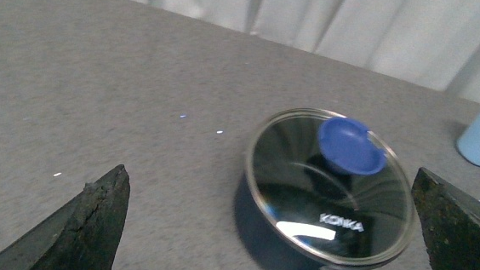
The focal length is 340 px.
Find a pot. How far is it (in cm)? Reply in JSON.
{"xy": [317, 226], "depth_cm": 27.5}
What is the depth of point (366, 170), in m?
0.274
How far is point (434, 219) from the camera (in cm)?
8.9
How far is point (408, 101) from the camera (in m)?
0.600
